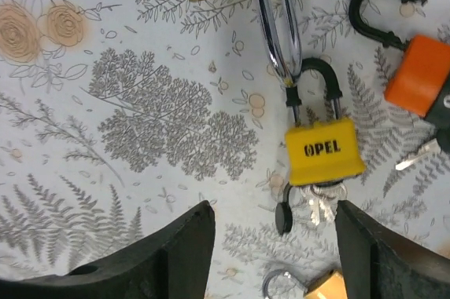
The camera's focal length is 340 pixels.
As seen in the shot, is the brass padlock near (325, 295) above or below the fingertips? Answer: Below.
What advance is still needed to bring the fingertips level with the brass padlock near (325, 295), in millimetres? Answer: 12 mm.
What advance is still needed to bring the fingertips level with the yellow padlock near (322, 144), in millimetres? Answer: 63 mm.
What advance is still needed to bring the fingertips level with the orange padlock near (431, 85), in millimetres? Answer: 79 mm.
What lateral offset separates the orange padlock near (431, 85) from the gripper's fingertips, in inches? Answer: 3.6 in right.
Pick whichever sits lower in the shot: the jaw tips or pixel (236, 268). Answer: Pixel (236, 268).
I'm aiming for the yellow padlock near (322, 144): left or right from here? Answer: Right.
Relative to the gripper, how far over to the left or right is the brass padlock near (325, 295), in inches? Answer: 1.6 in right.
